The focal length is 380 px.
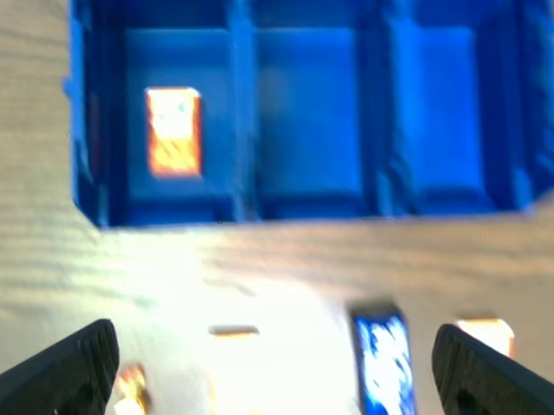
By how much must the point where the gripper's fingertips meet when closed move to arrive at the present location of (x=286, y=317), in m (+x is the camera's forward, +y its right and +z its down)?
(0.194, 0.010, 0.050)

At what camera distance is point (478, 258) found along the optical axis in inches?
12.32

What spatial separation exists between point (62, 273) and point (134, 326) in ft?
0.217

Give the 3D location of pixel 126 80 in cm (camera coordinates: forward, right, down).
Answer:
(28.3, -11.5, -9.8)

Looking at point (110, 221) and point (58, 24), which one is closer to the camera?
point (110, 221)

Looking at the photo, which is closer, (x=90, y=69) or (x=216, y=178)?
(x=90, y=69)

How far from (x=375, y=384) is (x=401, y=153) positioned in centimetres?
17.1

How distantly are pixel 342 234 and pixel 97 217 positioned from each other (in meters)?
0.179

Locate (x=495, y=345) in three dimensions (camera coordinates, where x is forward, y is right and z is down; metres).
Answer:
(0.302, 0.176, 0.111)

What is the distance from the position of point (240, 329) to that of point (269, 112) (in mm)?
170

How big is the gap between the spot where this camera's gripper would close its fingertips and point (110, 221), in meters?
0.184

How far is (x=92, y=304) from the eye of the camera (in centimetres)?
27.4

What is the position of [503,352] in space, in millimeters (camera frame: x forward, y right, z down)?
(305, 184, 117)

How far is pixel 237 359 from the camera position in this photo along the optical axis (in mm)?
284

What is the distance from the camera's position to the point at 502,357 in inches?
2.92

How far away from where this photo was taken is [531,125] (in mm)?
245

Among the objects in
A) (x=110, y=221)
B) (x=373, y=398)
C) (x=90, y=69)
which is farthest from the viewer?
(x=373, y=398)

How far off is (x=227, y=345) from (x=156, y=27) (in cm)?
25.1

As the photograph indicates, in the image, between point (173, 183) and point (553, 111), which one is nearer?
point (553, 111)

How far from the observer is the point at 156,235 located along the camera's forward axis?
283 millimetres

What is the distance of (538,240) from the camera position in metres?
0.321

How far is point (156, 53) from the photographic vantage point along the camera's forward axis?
0.943 feet

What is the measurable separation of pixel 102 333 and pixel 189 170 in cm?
17.7

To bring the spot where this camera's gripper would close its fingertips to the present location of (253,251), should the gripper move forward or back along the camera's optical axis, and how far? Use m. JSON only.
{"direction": "forward", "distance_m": 0.195}

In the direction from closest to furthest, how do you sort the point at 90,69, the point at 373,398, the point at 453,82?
1. the point at 90,69
2. the point at 373,398
3. the point at 453,82

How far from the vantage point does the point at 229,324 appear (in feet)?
0.935

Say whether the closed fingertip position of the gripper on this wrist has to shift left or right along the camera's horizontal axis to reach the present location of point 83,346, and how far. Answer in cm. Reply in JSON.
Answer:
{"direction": "left", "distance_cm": 4.2}
